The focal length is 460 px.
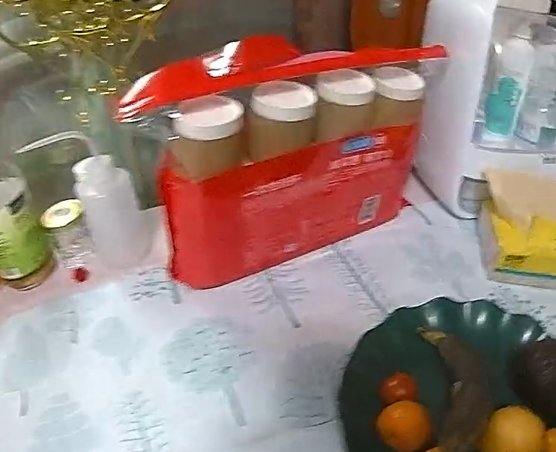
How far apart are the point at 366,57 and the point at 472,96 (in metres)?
0.128

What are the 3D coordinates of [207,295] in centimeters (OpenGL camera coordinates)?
(-7.2, -6.9, -46.3)

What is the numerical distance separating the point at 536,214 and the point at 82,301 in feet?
1.625

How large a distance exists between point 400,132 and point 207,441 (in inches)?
13.35

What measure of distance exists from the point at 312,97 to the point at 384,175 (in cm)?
13.2

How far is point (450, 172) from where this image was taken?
1.699ft

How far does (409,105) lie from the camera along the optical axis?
17.41 inches

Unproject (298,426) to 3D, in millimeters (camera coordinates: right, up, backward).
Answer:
(15, -157, -340)

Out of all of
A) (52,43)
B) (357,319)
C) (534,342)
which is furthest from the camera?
(52,43)

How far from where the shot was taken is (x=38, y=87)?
50.0 cm

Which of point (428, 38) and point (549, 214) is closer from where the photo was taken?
point (549, 214)

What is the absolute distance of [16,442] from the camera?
333 mm

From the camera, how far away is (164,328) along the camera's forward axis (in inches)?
16.94

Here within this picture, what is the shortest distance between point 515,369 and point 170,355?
1.011ft

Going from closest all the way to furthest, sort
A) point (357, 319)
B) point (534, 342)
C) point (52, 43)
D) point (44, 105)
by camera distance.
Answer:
point (534, 342)
point (357, 319)
point (52, 43)
point (44, 105)

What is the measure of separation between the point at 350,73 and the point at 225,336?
272 mm

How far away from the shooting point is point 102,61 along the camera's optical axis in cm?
50.6

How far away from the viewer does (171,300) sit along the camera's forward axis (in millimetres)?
460

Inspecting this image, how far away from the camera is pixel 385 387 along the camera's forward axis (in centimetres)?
33.9

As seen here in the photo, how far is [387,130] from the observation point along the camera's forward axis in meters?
0.437

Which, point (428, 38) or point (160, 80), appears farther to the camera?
point (428, 38)

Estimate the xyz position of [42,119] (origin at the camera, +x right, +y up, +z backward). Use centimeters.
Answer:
(-29.5, 15.0, -52.2)

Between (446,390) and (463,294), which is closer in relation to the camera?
(446,390)
